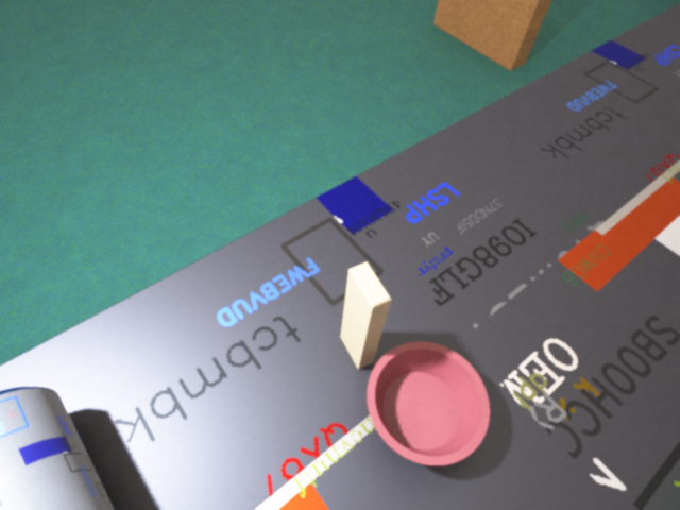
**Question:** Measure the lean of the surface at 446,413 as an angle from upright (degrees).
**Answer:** 90

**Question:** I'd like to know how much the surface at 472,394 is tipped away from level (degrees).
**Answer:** 70

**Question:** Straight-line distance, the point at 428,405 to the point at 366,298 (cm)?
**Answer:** 9.0

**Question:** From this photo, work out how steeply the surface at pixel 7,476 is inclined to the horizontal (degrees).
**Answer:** 10

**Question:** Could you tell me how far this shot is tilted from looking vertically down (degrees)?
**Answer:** 36

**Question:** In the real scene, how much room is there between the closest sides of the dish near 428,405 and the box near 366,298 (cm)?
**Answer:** 0.6

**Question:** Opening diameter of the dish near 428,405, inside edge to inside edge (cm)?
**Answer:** 5.8

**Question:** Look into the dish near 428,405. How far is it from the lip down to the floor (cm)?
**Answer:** 1.9

